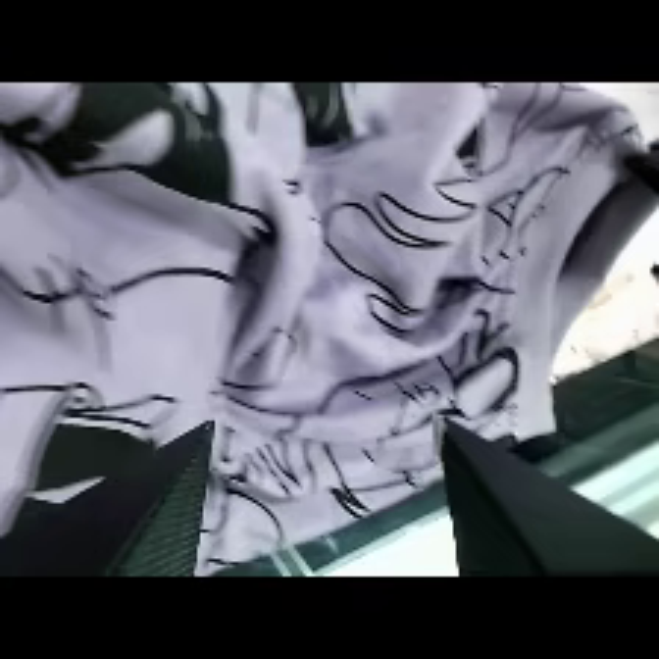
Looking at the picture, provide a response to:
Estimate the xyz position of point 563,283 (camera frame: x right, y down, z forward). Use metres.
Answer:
(0.128, -0.029, 0.355)

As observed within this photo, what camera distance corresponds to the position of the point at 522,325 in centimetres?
35.6

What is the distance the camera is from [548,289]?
0.355 m

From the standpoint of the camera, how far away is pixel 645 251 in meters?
0.384

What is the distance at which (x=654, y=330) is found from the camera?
0.391m

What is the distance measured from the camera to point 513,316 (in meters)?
0.354

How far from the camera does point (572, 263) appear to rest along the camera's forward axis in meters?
0.352

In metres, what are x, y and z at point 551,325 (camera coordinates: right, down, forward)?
(0.124, -0.008, 0.360)

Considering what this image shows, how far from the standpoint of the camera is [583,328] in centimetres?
37.6

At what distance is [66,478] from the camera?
287mm

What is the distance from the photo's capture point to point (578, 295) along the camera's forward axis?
0.357m
